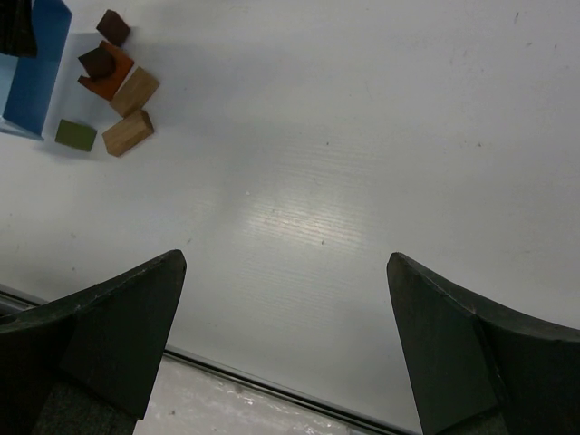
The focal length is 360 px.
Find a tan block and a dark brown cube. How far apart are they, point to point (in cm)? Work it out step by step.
Tan block: pixel (127, 132), depth ≈ 40.9 cm
Dark brown cube: pixel (113, 27), depth ≈ 42.9 cm
Offset in the image plane ≈ 13.6 cm
Depth offset = 42.9 - 40.9 = 2.0 cm
Distance = √(offset in the image plane² + depth offset²) = √(13.6² + 2.0²) = 13.7 cm
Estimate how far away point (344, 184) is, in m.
0.336
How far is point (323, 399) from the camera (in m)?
0.312
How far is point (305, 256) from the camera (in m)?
0.336
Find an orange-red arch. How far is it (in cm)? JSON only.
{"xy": [111, 84], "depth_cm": 43.2}
